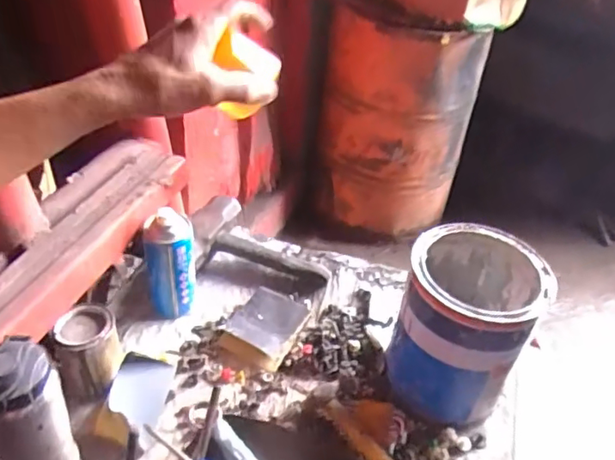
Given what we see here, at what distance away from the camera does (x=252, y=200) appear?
1862 millimetres

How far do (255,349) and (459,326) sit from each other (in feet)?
0.986

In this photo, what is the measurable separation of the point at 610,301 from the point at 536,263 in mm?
1528

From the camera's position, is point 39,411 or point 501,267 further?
point 501,267

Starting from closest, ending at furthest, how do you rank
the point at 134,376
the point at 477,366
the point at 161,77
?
the point at 161,77 → the point at 477,366 → the point at 134,376

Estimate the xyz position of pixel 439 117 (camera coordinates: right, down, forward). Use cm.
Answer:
(42.6, -36.5, 178.9)

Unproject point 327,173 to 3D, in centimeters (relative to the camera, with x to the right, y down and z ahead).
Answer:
(6.8, -18.8, 185.3)

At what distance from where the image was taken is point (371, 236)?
2.089 metres

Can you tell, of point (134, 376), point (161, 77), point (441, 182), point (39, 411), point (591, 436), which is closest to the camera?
point (161, 77)

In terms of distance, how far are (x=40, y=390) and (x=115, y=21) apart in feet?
2.052

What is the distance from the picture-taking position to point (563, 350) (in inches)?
69.71

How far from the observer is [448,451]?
68.9 cm

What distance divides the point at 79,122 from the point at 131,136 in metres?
0.523

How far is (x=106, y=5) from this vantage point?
0.857 m

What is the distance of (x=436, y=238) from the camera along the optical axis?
694 mm

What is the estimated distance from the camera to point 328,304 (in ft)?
2.879

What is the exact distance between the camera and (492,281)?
0.766 m

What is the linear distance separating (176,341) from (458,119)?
53.79 inches

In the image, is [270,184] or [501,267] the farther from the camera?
[270,184]

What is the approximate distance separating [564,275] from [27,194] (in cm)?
181.0

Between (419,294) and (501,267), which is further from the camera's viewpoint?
(501,267)

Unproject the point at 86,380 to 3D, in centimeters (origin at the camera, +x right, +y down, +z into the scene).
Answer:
(-27.9, 19.0, 69.9)

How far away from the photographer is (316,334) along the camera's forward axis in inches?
32.25
